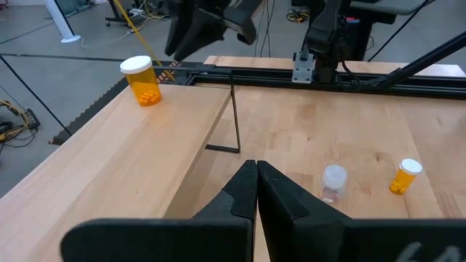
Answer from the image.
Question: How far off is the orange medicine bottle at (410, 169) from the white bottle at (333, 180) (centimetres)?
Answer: 11.0

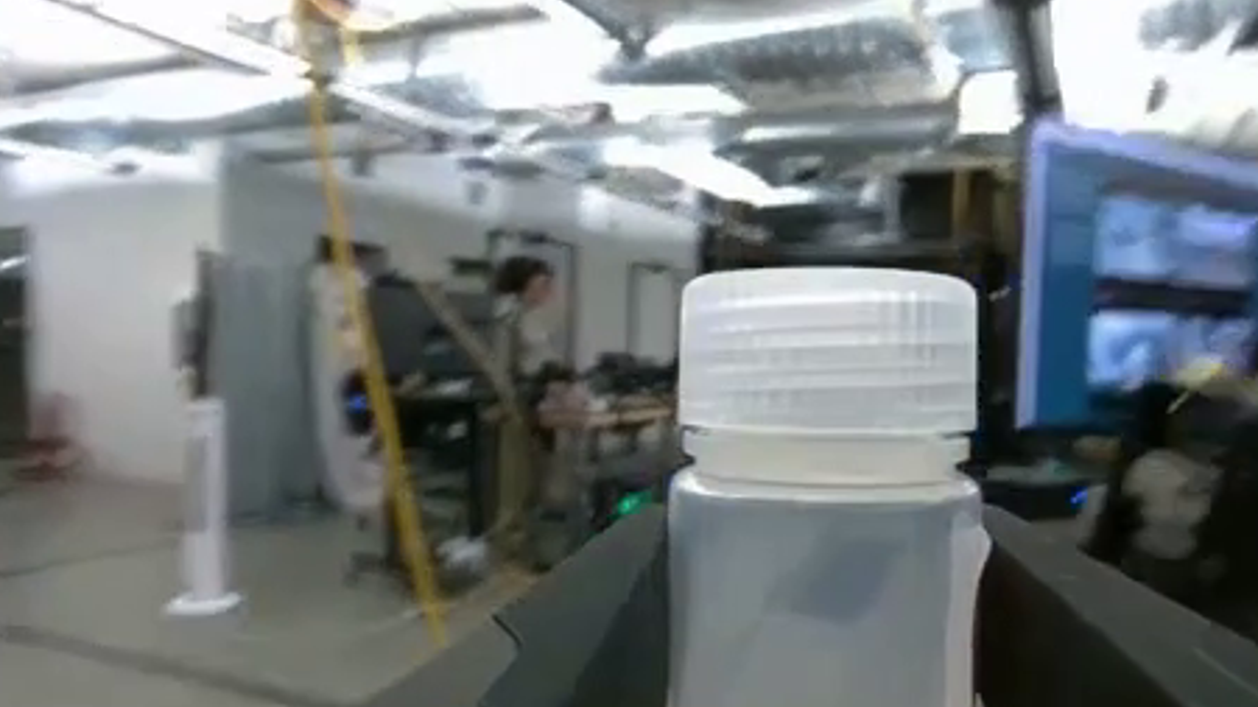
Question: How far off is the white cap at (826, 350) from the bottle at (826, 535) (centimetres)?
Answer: 1.9

